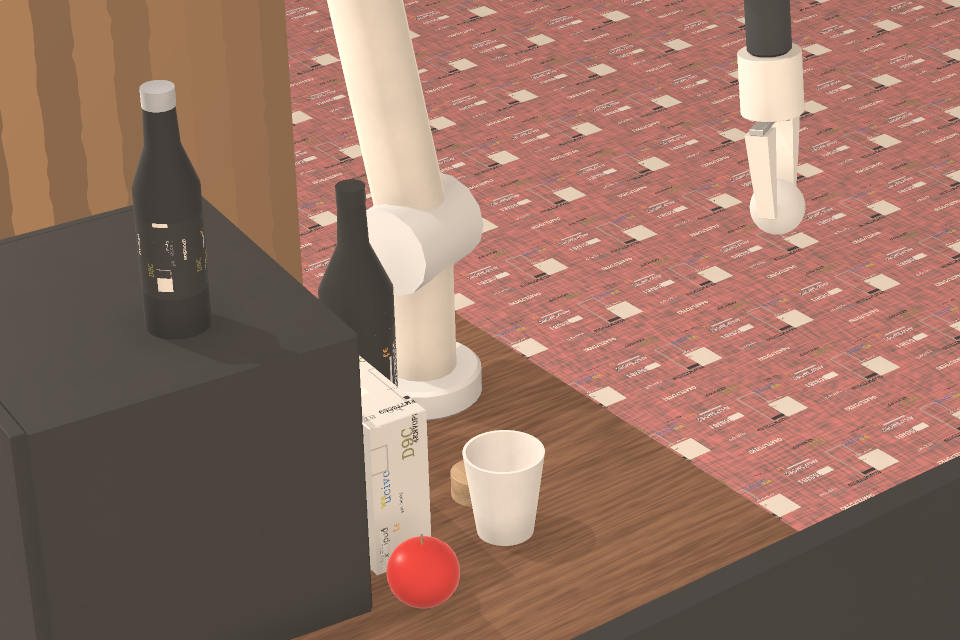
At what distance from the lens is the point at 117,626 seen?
2276mm

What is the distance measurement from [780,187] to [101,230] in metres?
0.649

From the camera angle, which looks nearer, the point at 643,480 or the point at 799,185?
the point at 643,480

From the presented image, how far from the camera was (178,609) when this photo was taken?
230.3 cm

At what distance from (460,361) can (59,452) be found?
2.237ft

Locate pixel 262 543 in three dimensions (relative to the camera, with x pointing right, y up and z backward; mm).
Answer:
(-196, -202, -2321)

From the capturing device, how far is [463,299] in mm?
4277

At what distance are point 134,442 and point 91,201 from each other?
2.744 ft

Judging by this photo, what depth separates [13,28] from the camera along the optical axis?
2837mm

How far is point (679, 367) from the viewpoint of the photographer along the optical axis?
4064 millimetres

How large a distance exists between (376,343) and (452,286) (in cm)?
15.0

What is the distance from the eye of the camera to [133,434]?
2199 mm

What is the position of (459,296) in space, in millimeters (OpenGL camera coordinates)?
(-34, 39, -4286)

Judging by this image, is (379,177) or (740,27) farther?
(740,27)

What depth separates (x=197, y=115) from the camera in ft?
9.949

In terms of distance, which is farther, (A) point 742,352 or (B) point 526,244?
(B) point 526,244

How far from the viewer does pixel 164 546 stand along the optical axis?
7.433 feet

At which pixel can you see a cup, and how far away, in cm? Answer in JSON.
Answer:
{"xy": [504, 484], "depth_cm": 246.5}
